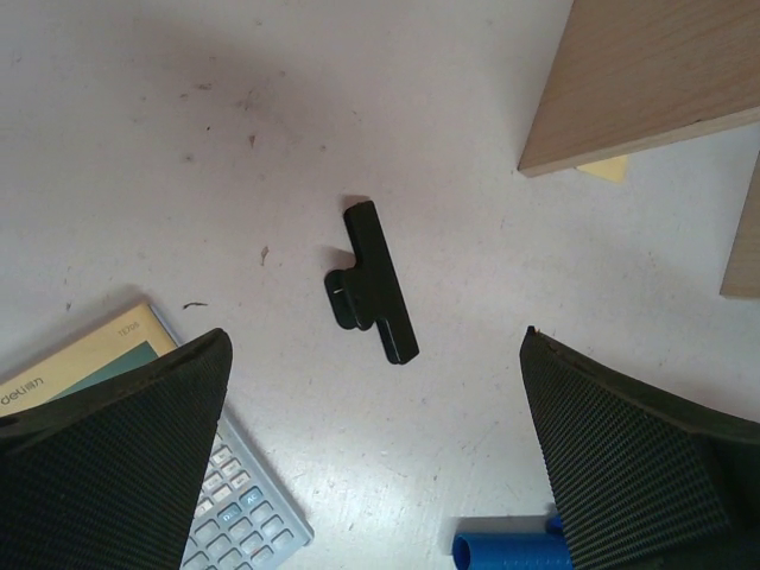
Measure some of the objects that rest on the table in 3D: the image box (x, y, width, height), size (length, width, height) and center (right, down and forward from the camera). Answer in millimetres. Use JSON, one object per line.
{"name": "black bag clip", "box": [325, 201, 94, 164], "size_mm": [98, 42, 17], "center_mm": [-8, 4, 275]}

